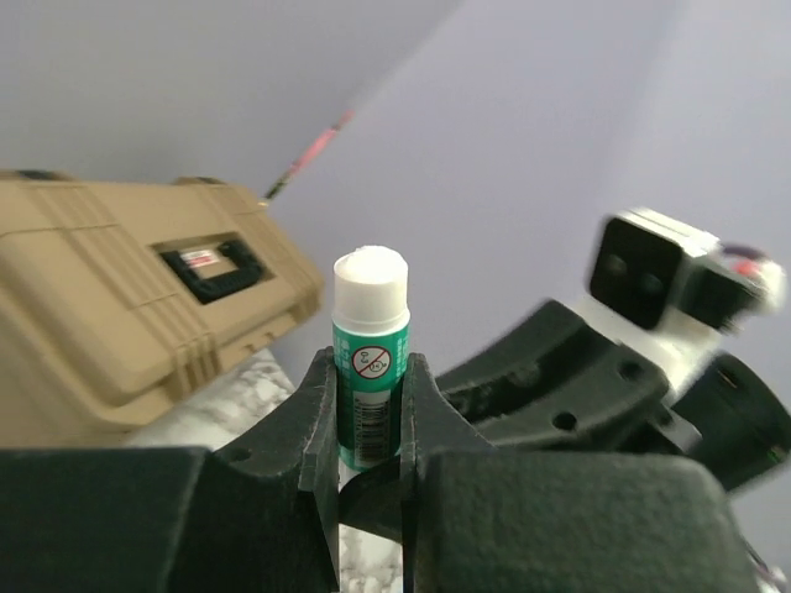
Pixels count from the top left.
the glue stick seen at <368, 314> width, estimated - 0.018 metres
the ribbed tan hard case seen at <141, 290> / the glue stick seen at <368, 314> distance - 0.368 metres
